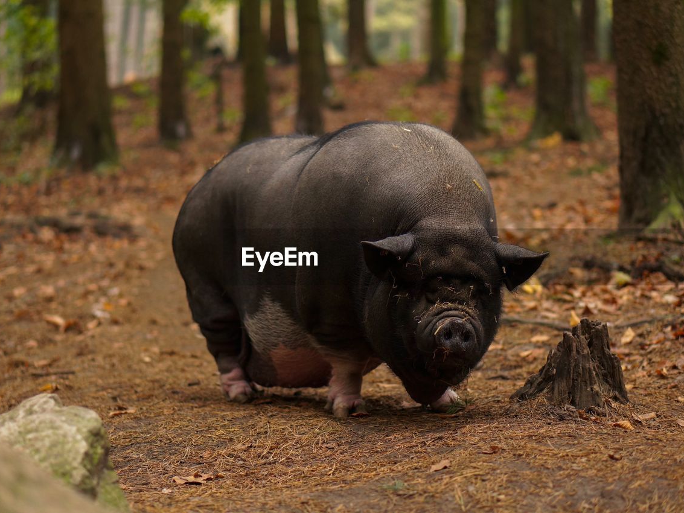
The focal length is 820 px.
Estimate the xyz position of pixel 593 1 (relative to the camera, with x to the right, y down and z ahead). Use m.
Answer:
(8.05, -8.16, 26.35)

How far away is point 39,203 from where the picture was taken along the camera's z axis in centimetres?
1584

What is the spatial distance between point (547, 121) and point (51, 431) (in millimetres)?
14744

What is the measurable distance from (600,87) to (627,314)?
17.6 m

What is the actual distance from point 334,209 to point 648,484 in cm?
260

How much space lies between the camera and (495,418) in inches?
195

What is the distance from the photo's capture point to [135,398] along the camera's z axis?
6.65 metres

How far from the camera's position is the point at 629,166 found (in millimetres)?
8948

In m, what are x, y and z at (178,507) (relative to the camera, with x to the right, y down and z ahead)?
(-0.75, 1.15, 3.76)

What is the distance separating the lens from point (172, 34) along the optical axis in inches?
819

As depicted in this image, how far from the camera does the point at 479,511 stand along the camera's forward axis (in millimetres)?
3494

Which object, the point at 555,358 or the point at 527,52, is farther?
the point at 527,52

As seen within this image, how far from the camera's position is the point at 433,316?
4654 mm

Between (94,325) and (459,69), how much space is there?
70.0 feet

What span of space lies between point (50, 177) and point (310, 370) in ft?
43.4

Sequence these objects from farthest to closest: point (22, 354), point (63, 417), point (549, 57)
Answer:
point (549, 57)
point (22, 354)
point (63, 417)

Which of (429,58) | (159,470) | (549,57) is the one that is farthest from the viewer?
(429,58)

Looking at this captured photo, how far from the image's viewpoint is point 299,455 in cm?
470

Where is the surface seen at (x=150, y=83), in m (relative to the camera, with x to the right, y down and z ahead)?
(-7.39, -6.68, 31.76)

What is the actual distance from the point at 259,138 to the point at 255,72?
11258 mm

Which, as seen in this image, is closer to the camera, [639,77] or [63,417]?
[63,417]

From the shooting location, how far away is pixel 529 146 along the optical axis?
1620cm

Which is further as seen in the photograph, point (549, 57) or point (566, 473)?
point (549, 57)
